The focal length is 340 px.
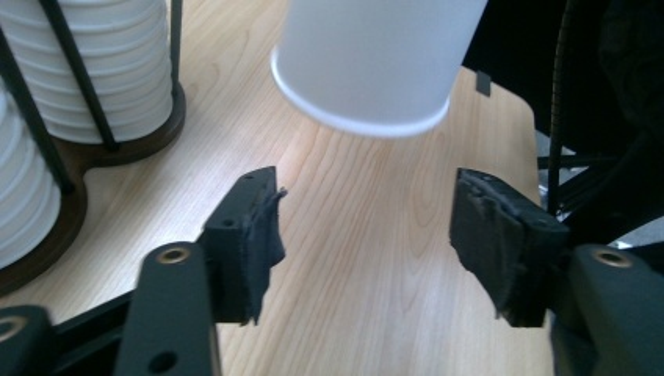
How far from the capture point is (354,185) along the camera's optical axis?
11.26 inches

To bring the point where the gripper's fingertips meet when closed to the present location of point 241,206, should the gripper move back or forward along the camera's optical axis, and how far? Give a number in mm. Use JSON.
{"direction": "back", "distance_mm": 30}

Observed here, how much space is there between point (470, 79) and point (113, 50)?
405mm

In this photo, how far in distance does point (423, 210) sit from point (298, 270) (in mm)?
127

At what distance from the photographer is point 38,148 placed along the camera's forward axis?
0.166m

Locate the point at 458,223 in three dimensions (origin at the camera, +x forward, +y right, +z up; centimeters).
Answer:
(10.0, 3.7, -1.0)

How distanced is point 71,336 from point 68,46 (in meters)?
0.153

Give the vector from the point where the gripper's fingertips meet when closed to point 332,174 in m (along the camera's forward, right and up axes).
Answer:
(0.173, -0.009, 0.013)

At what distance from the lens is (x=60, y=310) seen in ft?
0.582

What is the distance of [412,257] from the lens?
267 mm

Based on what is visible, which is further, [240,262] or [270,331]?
[270,331]

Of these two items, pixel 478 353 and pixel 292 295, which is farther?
pixel 478 353

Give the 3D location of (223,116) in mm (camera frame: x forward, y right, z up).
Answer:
(280, -90, 59)

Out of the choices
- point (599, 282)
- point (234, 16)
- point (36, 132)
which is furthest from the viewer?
point (234, 16)

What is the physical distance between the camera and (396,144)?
0.330 m

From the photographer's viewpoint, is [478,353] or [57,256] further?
[478,353]

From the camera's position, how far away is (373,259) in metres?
0.255

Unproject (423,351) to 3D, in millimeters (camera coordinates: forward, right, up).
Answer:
(230, 62, -111)

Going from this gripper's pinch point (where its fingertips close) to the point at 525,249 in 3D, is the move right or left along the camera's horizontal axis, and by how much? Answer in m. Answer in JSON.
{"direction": "right", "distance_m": 0.032}

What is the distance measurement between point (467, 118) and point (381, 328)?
270 millimetres

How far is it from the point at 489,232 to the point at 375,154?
9.15 inches

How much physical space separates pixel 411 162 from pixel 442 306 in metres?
0.133

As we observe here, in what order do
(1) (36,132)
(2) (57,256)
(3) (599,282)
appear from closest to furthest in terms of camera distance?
(3) (599,282)
(1) (36,132)
(2) (57,256)

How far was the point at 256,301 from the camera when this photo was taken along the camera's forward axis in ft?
0.271

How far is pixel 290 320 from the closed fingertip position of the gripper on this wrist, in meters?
0.134

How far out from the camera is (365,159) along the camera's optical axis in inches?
12.06

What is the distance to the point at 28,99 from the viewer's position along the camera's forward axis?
0.147 meters
